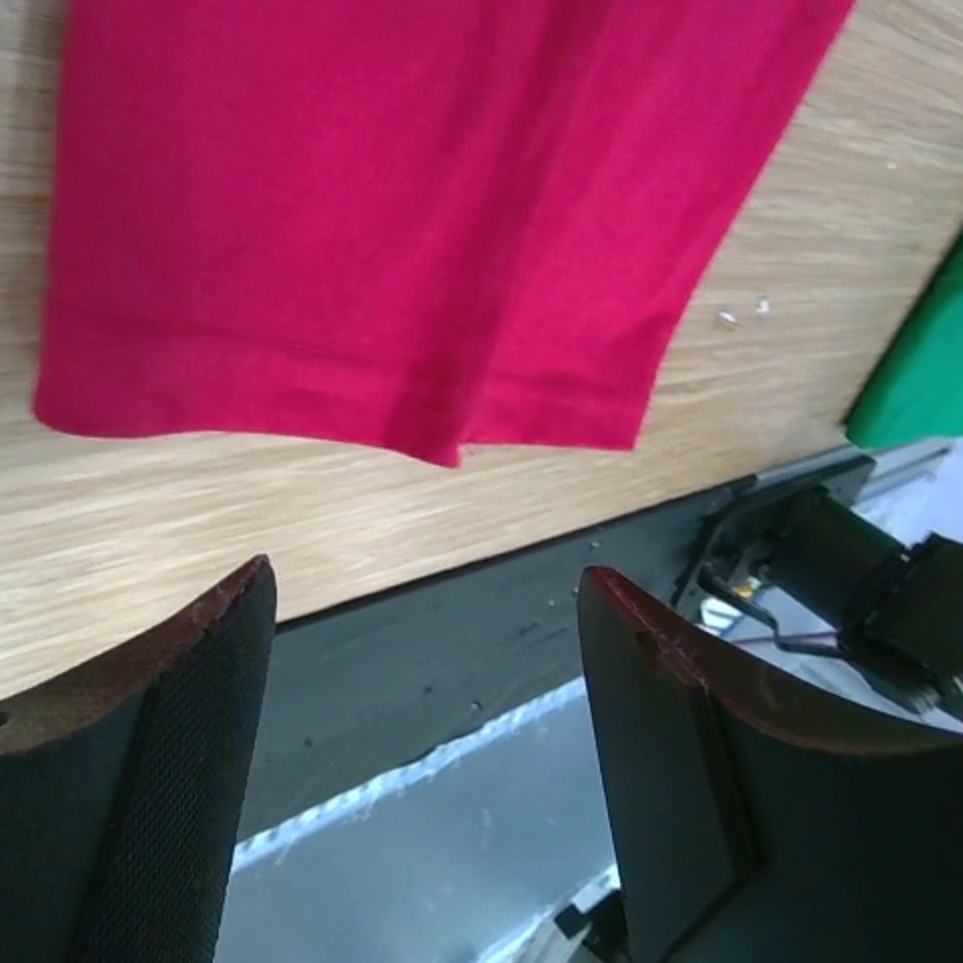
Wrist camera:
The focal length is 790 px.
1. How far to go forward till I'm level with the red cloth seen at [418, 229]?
3.3 in
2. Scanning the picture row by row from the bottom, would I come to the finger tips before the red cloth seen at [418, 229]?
yep
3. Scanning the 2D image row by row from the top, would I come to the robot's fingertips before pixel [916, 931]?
yep
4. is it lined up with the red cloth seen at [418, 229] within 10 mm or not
nope
